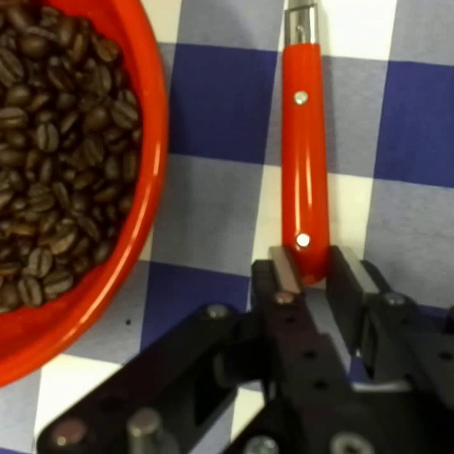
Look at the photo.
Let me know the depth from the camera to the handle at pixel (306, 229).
Roughly 16.2 cm from the viewpoint.
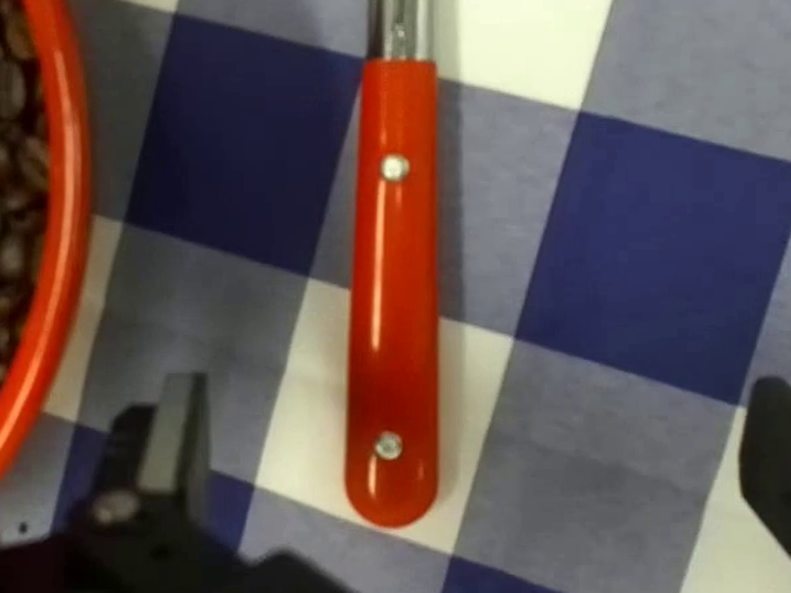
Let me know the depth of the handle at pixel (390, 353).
Roughly 17.6 cm from the viewpoint.
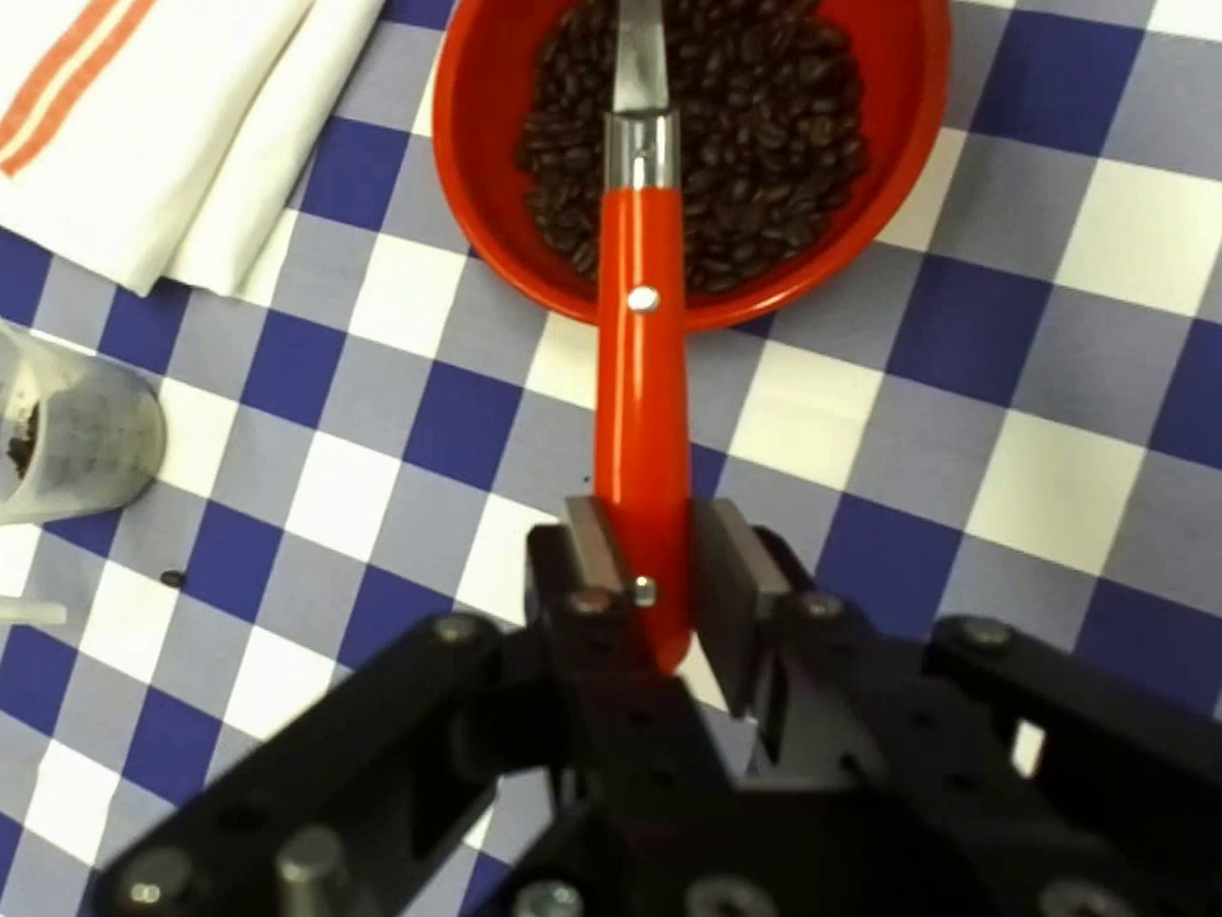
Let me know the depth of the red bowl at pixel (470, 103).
Roughly 33.8 cm from the viewpoint.
